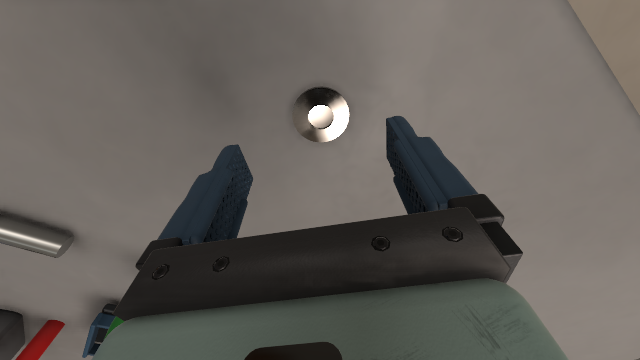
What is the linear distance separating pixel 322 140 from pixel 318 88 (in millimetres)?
42

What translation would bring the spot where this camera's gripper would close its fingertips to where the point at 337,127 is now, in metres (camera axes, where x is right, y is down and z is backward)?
(0.017, -0.023, -0.036)

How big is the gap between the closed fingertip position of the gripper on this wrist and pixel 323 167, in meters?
0.06

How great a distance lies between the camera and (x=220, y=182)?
0.384ft

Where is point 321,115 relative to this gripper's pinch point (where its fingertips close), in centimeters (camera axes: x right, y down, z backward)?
(0.5, -3.1, -3.3)

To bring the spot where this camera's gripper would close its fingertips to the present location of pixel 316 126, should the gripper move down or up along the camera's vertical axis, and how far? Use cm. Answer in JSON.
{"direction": "up", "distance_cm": 2.4}

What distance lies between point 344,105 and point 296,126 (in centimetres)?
4.0

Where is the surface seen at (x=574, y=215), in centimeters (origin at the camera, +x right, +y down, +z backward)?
(28.0, 3.9, -26.1)

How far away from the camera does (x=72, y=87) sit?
168 mm

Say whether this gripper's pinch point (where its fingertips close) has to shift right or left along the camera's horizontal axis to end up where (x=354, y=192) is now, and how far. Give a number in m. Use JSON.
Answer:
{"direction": "right", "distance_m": 0.038}

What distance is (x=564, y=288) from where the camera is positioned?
1.175ft

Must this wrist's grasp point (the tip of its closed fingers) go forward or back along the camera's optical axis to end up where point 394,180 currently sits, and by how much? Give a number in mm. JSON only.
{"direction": "back", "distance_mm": 22}

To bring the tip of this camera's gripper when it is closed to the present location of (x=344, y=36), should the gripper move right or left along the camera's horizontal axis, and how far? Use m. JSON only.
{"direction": "right", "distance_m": 0.019}

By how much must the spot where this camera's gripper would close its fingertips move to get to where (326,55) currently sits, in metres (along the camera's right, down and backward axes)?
(0.008, -0.065, -0.008)

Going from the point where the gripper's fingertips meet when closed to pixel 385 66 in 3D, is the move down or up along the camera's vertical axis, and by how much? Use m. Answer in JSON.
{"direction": "up", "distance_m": 0.060}

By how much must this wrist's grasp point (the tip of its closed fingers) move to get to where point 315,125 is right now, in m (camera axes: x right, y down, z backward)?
(0.000, -0.025, -0.037)

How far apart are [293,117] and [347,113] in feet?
0.14

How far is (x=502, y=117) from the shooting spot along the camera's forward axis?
0.623 ft

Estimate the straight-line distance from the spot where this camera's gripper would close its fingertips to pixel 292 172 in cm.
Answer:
7.0

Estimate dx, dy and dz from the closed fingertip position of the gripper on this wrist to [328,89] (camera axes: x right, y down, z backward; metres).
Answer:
(0.010, -0.046, -0.018)
